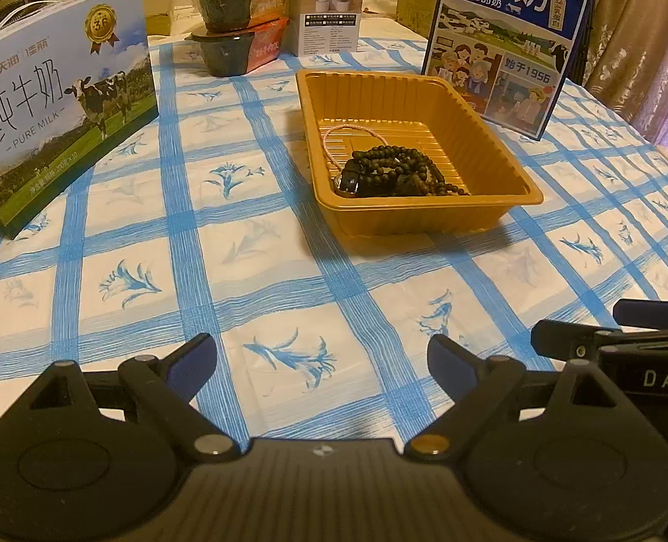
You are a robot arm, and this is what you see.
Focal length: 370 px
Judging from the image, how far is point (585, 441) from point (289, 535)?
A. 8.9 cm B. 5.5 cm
B.
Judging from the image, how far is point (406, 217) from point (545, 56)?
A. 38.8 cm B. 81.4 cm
A.
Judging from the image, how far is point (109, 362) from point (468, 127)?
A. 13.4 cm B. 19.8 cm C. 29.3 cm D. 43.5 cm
D.
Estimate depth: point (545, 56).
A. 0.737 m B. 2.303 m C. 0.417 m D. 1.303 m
C.
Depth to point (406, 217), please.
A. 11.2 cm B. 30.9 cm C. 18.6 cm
B.
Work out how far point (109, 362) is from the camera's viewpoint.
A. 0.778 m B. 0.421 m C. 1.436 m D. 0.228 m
D.
